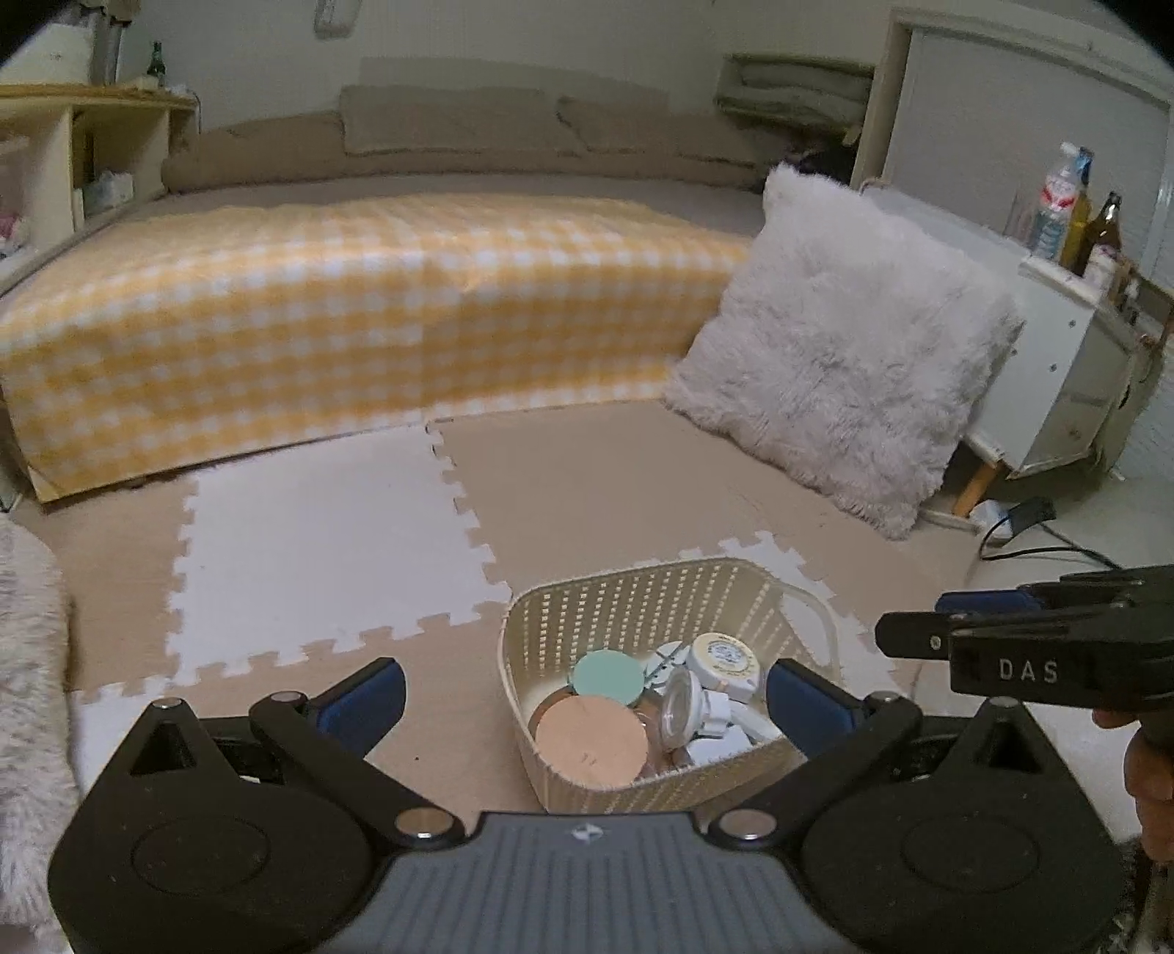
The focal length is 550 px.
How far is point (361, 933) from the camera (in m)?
0.04
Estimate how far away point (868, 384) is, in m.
0.52
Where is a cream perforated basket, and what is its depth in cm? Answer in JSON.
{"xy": [664, 601], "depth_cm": 37.3}
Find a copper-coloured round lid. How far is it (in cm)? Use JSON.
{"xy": [591, 743], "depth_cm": 30.3}
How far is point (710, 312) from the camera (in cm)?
66.0
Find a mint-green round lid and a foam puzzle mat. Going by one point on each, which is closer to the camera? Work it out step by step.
Mint-green round lid: at (608, 676), depth ~ 36.3 cm
Foam puzzle mat: at (315, 536), depth ~ 45.6 cm
Comparison: 36.3 < 45.6
Answer: mint-green round lid
